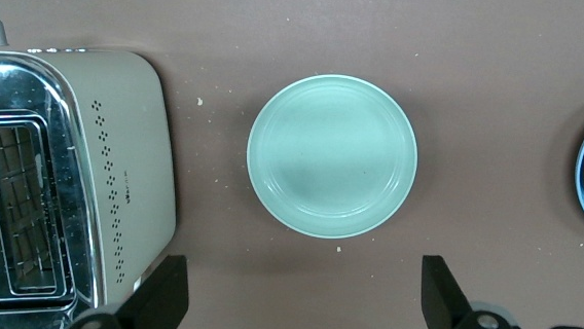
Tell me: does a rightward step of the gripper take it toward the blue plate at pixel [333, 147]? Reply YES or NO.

YES

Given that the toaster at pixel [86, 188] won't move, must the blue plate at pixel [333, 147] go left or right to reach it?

Left

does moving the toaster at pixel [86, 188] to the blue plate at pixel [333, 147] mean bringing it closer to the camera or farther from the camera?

Farther

